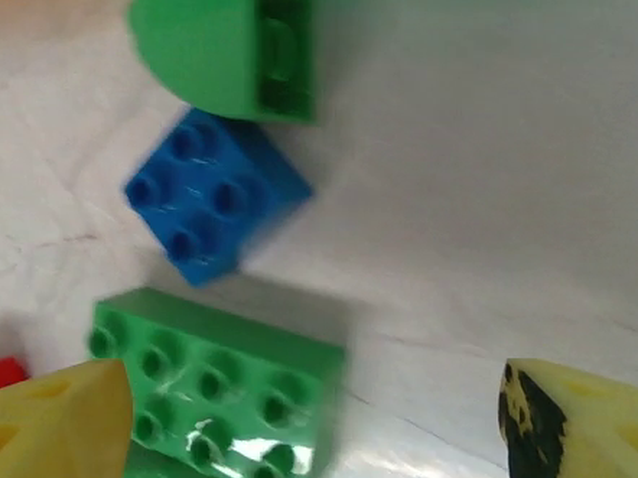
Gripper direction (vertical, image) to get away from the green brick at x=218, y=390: up.
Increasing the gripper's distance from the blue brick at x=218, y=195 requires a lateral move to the right.
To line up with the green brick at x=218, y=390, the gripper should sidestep left.
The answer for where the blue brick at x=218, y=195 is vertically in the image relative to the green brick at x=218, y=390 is up.
